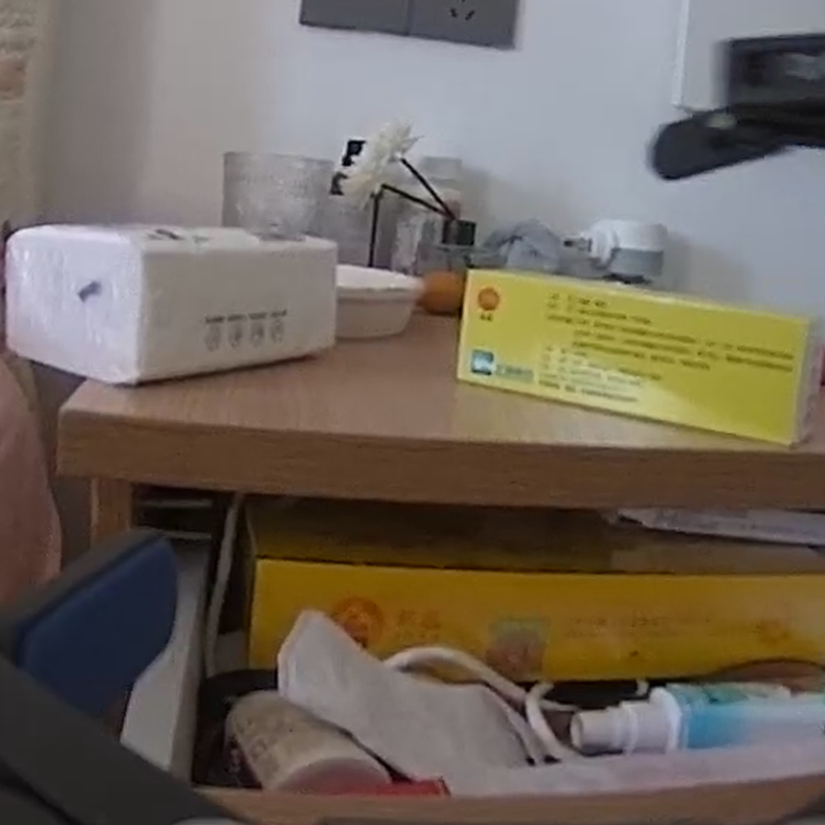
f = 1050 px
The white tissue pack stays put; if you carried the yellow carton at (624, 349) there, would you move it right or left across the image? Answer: left
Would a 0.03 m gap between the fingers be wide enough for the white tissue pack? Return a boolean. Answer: false
